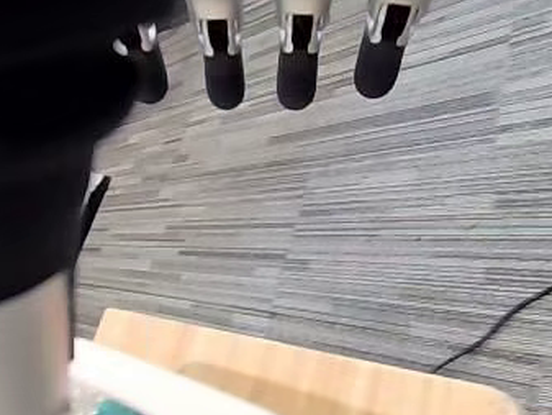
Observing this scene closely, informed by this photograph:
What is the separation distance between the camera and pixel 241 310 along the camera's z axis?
1.083 meters

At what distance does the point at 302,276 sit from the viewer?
3.306ft

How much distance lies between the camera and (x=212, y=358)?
37.1 cm

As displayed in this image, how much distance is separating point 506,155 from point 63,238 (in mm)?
867

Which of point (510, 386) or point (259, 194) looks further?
point (259, 194)

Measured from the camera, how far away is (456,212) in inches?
33.14

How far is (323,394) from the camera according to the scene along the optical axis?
0.298 m

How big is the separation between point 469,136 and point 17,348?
91.1cm

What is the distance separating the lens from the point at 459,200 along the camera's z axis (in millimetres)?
846

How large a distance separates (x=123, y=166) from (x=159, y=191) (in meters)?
0.315

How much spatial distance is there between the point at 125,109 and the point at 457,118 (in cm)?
93.7

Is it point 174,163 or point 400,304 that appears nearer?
point 400,304

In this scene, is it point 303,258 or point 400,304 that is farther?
point 303,258

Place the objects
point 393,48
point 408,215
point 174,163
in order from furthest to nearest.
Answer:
point 174,163 > point 408,215 > point 393,48

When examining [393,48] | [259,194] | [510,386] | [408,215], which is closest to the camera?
[393,48]

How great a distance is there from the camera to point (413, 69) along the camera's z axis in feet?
3.410

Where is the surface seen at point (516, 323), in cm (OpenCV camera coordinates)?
(33.6, 16.2, 70.5)

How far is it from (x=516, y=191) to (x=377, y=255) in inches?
9.99

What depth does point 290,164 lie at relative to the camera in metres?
1.169

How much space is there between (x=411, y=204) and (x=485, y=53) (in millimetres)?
315

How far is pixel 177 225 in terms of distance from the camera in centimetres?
138.1

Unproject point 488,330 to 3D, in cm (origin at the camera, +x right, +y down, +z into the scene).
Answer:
(30.6, 17.6, 72.6)

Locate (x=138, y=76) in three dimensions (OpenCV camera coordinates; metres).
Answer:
(-0.017, -0.016, 0.063)
